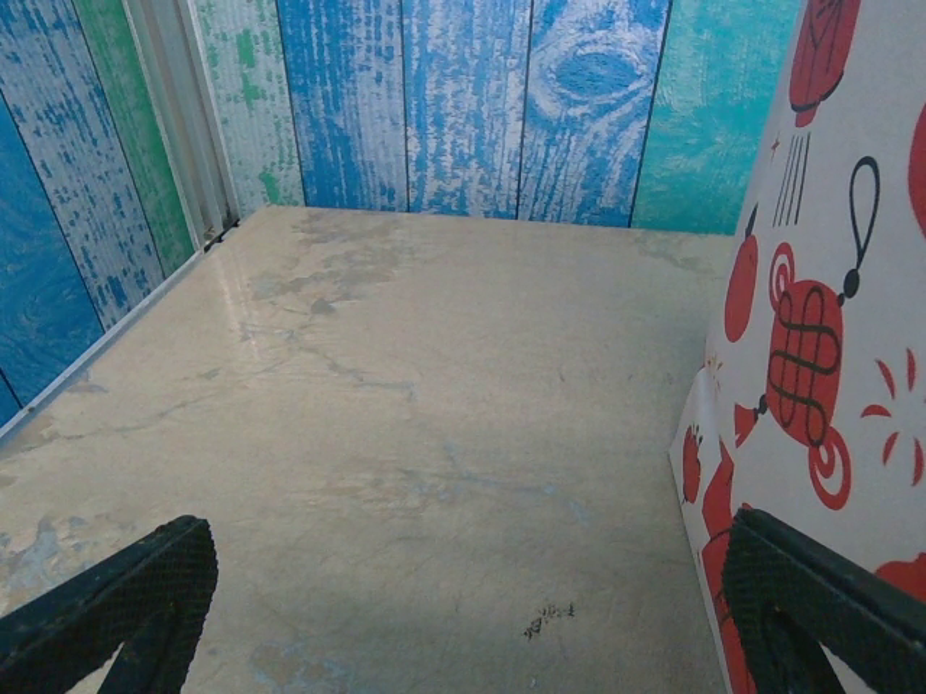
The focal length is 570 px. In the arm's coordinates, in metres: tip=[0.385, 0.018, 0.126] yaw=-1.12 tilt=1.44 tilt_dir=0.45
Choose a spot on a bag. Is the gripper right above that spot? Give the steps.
Bag: at (825, 333)
Spot straight below the gripper: below the image
Error right in the image: about 0.072 m
Error up in the image: about 0.037 m
Image right, in the arm's axes = (cos(yaw), sin(yaw)) = (cos(-1.12), sin(-1.12)) = (0.436, -0.900)
Image up, in the arm's axes = (-sin(yaw), cos(yaw)) = (0.900, 0.436)
Move = error right * image right + error up * image up = 0.072 * (0.436, -0.900) + 0.037 * (0.900, 0.436) = (0.065, -0.049) m
Goal = tip + move = (0.385, 0.018) + (0.065, -0.049) = (0.450, -0.031) m
Distance to move = sqrt(0.065^2 + (-0.049)^2) = 0.081 m
Lined up (within 0.02 m)? 0.081 >= 0.02, so no
